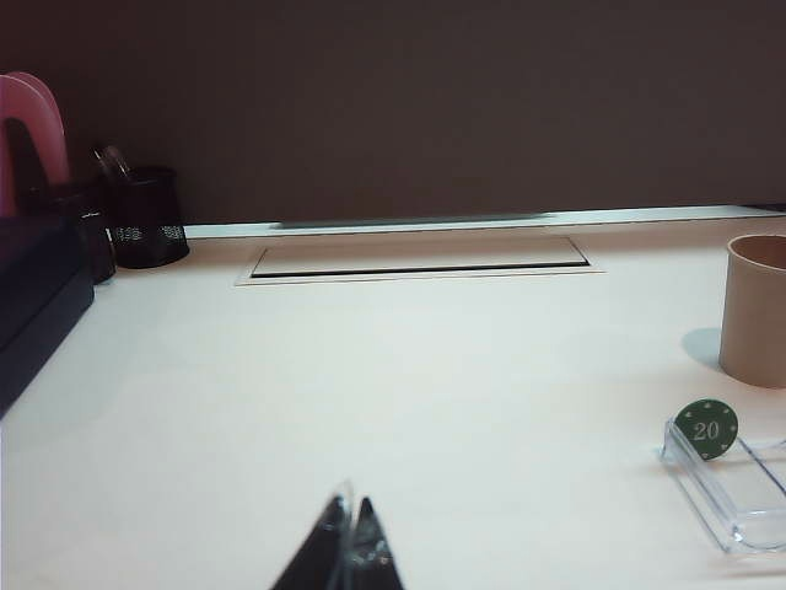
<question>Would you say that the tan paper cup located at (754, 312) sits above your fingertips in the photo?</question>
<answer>Yes.</answer>
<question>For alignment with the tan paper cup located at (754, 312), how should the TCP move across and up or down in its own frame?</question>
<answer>It's 9.6 inches right and 4.5 inches down in the gripper's frame.</answer>
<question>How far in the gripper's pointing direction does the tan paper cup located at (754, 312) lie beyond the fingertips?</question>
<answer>Something like 10.4 inches.</answer>
